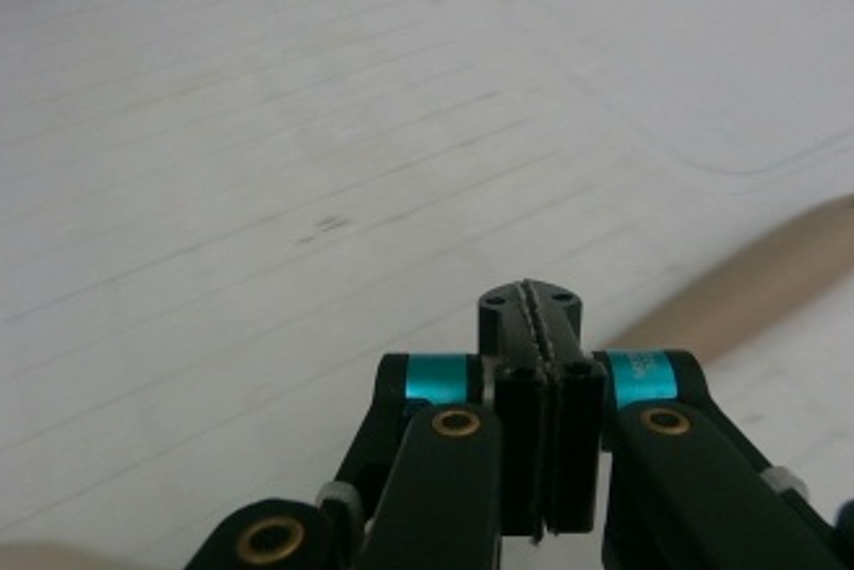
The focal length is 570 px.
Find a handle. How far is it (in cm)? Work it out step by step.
Pixel: (777, 274)
Edge pixels: (740, 251), (783, 319)
Apparent size = sqrt((783 - 740)^2 + (319 - 251)^2) = 80 px
Actual size ≈ 2.4 cm
Distance = focal length * actual size / apparent size = 570 * 2.4 / 80 = 17.1 cm
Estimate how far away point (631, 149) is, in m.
0.193
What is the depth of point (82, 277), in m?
0.158
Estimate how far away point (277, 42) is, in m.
0.228
